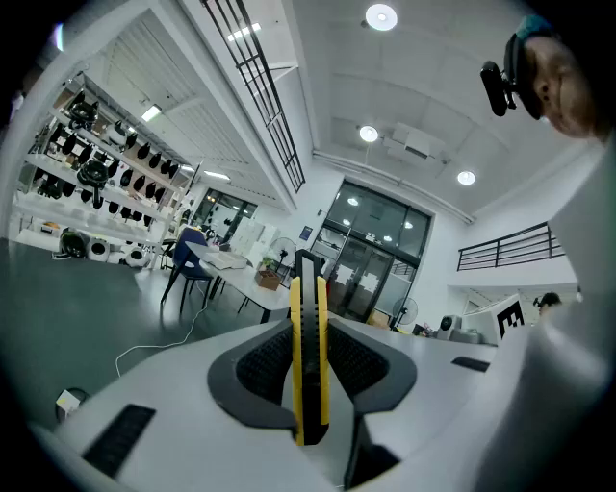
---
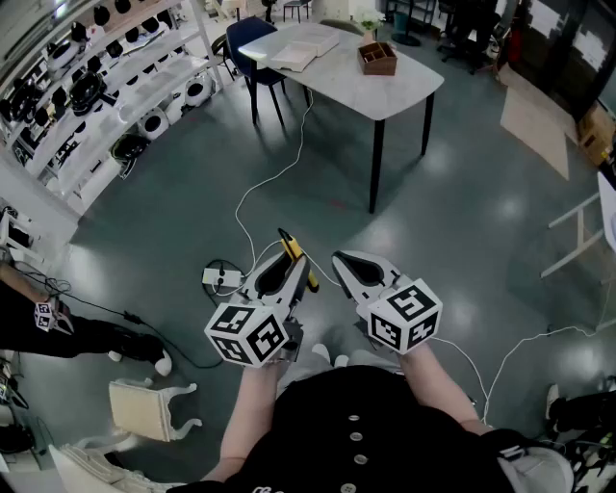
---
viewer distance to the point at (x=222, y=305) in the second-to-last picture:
6.0 ft
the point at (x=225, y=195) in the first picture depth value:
17.1 ft
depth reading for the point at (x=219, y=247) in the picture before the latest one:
13.3 ft
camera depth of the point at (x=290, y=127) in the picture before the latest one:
9.8 ft
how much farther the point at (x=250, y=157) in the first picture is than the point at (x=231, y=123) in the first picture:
2.5 ft
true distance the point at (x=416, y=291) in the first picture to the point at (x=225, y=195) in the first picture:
24.5 ft
